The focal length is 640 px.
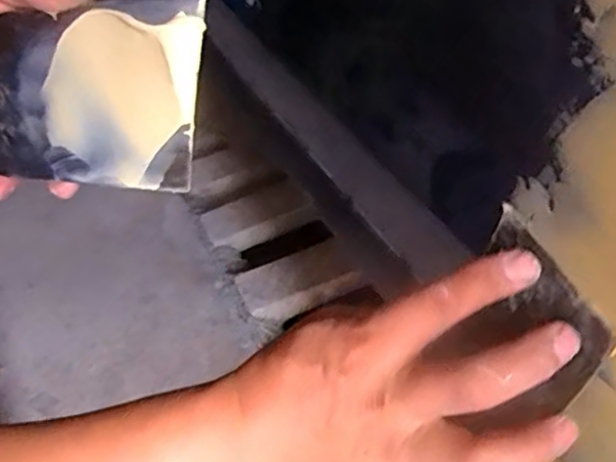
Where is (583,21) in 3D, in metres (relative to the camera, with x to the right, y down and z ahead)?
(0.088, -0.067, 0.209)

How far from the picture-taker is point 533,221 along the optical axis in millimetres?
277

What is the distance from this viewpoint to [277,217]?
1.314 metres

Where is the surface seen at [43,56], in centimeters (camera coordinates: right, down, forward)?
(-11.3, -7.5, 27.7)

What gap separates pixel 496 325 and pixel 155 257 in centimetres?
103.4

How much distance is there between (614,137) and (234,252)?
1.083 metres

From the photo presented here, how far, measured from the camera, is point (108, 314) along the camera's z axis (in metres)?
1.075

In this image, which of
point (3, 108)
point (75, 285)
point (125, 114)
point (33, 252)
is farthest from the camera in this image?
point (33, 252)

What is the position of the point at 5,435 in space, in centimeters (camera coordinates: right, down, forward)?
(-12.7, 8.6, 26.6)

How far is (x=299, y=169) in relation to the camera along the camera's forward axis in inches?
52.84

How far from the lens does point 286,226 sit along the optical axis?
1.299 meters

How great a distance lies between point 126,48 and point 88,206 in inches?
47.37

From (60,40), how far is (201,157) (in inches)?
45.45

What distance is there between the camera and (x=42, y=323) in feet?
3.474

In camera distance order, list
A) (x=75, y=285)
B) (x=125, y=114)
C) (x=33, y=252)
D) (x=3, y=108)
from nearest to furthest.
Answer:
(x=125, y=114) → (x=3, y=108) → (x=75, y=285) → (x=33, y=252)

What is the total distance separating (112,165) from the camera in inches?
10.61

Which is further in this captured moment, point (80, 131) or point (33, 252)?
point (33, 252)

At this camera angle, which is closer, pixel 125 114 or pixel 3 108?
pixel 125 114

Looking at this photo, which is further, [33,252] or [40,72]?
[33,252]

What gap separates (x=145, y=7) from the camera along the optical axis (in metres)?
0.247

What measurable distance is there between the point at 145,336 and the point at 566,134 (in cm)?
85.7

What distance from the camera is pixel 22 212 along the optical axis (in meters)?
1.405

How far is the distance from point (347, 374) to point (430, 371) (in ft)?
0.117
